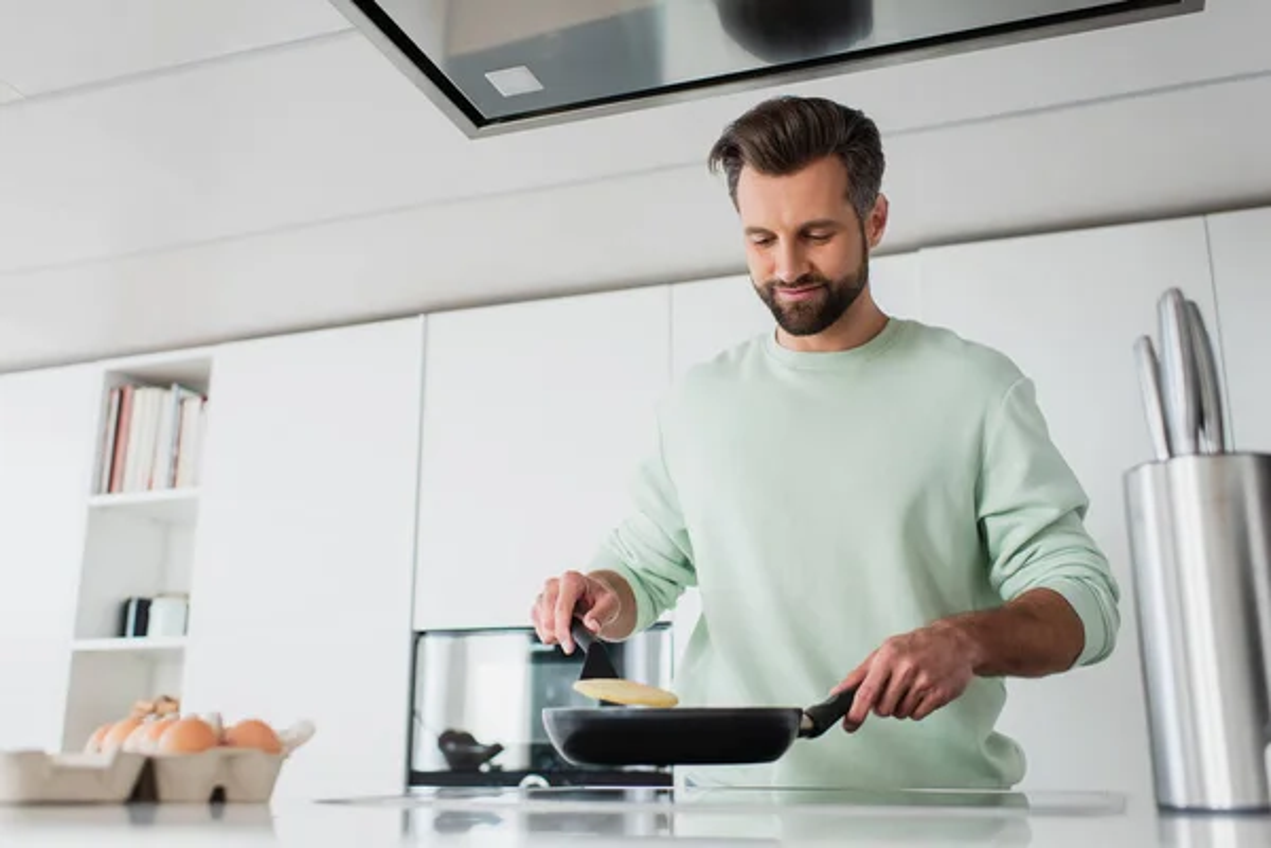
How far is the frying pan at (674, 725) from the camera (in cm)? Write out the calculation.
Opposite edges: (573, 635), (851, 704)
Real size ≈ 17.2 cm
Size in pixels = sqrt((851 - 573)^2 + (704 - 635)^2) = 286 px
Focal length ≈ 1190 px
Depth = focal length * real size / size in pixels = 1190 * 17.2 / 286 = 71.6 cm
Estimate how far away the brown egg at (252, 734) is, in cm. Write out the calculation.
Opposite edges: (223, 733), (282, 743)
Real size ≈ 4.4 cm
Size in pixels = sqrt((282 - 223)^2 + (743 - 733)^2) = 60 px
Depth = focal length * real size / size in pixels = 1190 * 4.4 / 60 = 87.3 cm
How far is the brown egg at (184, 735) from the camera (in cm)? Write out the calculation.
Opposite edges: (156, 743), (219, 740)
Real size ≈ 4.3 cm
Size in pixels = sqrt((219 - 156)^2 + (743 - 740)^2) = 63 px
Depth = focal length * real size / size in pixels = 1190 * 4.3 / 63 = 81.2 cm
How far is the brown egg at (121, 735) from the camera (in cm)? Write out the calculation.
Opposite edges: (133, 716), (103, 752)
Real size ≈ 3.6 cm
Size in pixels = sqrt((133 - 103)^2 + (752 - 716)^2) = 47 px
Depth = focal length * real size / size in pixels = 1190 * 3.6 / 47 = 91.1 cm
